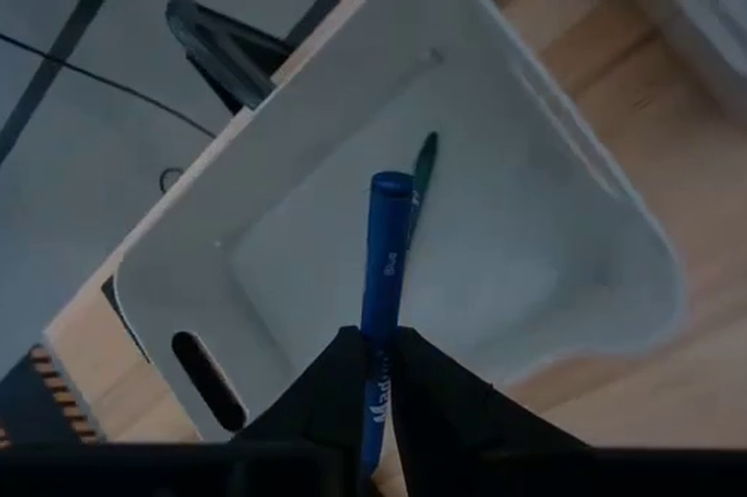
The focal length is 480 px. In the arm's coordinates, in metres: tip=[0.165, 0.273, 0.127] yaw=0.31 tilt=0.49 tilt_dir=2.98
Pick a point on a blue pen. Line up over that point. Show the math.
Blue pen: pixel (381, 283)
Where the gripper would land: (485, 278)
Offset right in the picture ≈ 0.004 m
Offset up in the picture ≈ 0.019 m
Picture right, in the arm's axes = (cos(yaw), sin(yaw)) = (cos(0.31), sin(0.31)) = (0.952, 0.305)
Picture up, in the arm's axes = (-sin(yaw), cos(yaw)) = (-0.305, 0.952)
Move = offset right · picture right + offset up · picture up = 0.004 · (0.952, 0.305) + 0.019 · (-0.305, 0.952) = (-0.002, 0.019) m
Goal = tip + move = (0.165, 0.273) + (-0.002, 0.019) = (0.163, 0.292) m
Distance to move = √((-0.002)² + 0.019²) = 0.019 m
Already lined up (within 0.02 m)? 0.019 < 0.02, so yes
